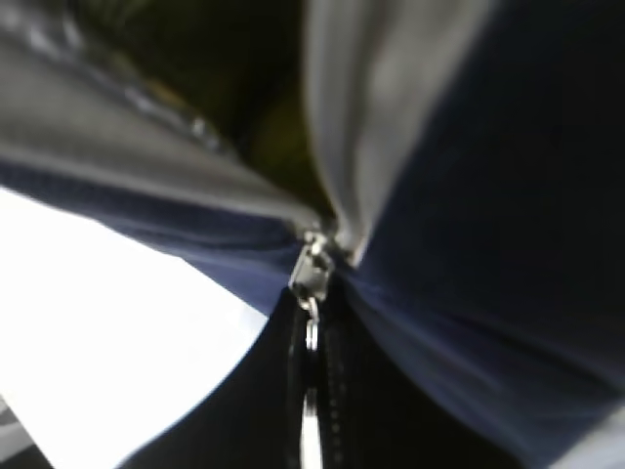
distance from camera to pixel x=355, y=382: 0.076 m.
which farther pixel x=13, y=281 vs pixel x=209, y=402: Pixel x=13, y=281.
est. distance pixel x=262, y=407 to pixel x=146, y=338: 0.122 m.
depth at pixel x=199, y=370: 0.172 m.
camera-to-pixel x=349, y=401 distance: 0.072 m.
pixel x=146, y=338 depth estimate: 0.178 m.
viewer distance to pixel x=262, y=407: 0.069 m.
